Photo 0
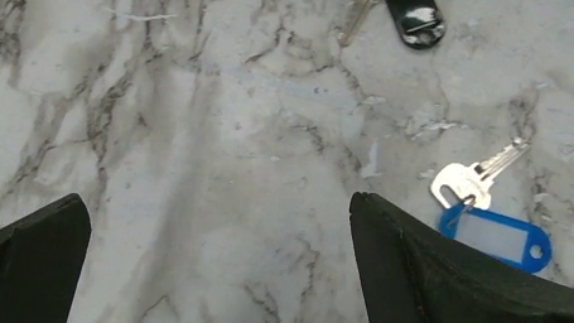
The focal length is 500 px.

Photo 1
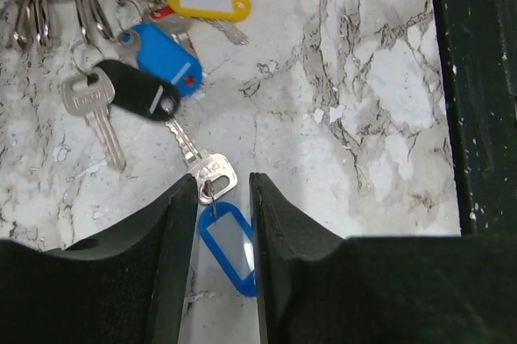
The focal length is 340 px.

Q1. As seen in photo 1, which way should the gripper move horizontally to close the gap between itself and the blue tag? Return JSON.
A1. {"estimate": "left"}

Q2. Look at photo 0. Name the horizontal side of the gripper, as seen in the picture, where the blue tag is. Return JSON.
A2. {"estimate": "right"}

